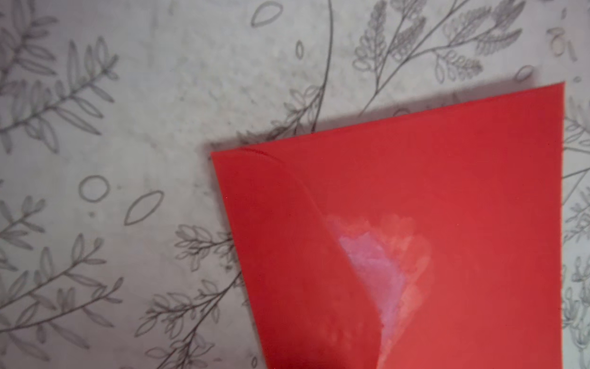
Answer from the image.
Give me the depth of the surface at (442,81).
That's 9.4 cm.
i need the depth for the surface at (562,49)
Roughly 10.0 cm from the viewpoint.
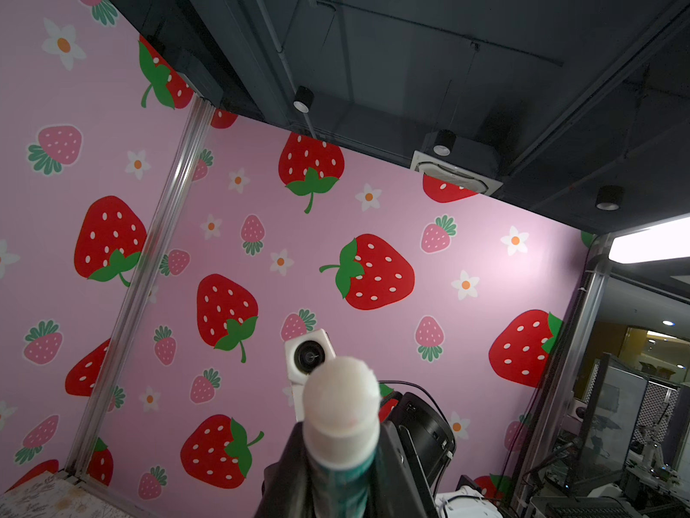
Give me the depth of the surface at (54,345).
That's 61.4 cm.
i need the depth for the surface at (672,150)
Roughly 213.6 cm from the viewpoint.
